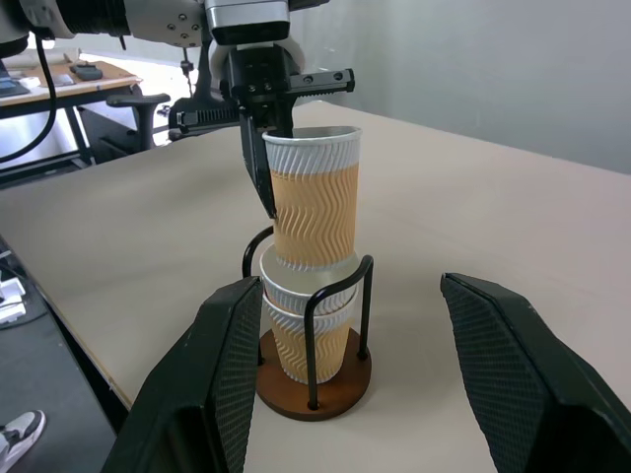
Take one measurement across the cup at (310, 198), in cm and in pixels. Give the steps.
True span ≈ 5.0 cm
Edges: (275, 201), (356, 195)
Span in the image = √((356 − 275)² + (201 − 195)²) = 81 px
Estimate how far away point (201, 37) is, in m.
0.301
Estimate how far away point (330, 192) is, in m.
0.228
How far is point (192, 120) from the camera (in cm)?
28.3
